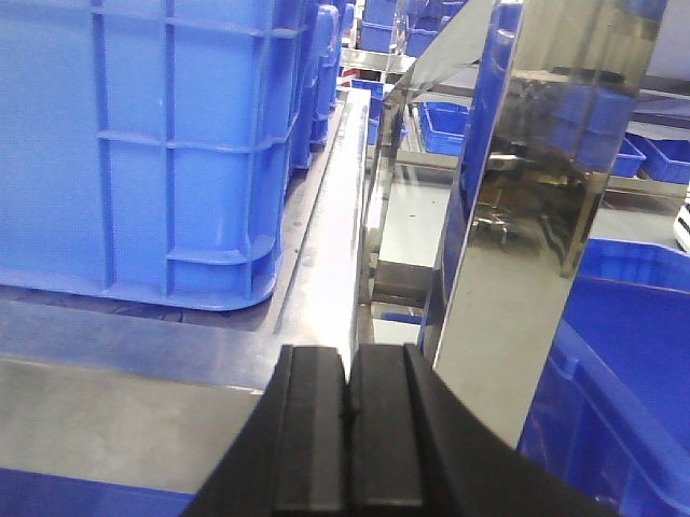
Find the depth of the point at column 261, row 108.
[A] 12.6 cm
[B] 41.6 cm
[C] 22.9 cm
[C] 22.9 cm

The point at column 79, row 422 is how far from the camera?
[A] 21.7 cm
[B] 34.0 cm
[A] 21.7 cm

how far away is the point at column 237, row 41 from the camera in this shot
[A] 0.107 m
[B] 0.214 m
[B] 0.214 m

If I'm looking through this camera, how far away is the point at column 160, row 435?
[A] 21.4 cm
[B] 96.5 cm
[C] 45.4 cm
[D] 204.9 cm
[A] 21.4 cm

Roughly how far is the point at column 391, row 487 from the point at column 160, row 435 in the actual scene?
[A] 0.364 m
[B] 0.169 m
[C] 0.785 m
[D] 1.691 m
[B] 0.169 m

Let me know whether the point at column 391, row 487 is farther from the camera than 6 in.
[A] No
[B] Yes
[A] No

